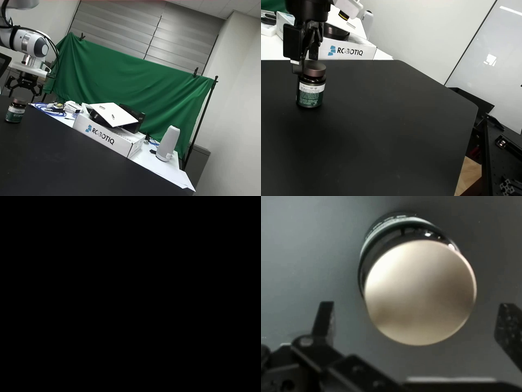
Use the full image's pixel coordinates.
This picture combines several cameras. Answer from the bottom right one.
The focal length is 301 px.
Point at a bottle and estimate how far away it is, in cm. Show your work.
Location: (419, 292)
Edge pixels: (367, 310), (457, 247)
Size in pixels = sqrt((457 - 367)^2 + (310 - 247)^2) = 110 px
Actual size: about 5.7 cm
Distance = focal length * actual size / size in pixels = 301 * 5.7 / 110 = 15.6 cm
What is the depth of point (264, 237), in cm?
26.2
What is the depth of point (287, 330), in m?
0.29
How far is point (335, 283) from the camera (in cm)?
27.3
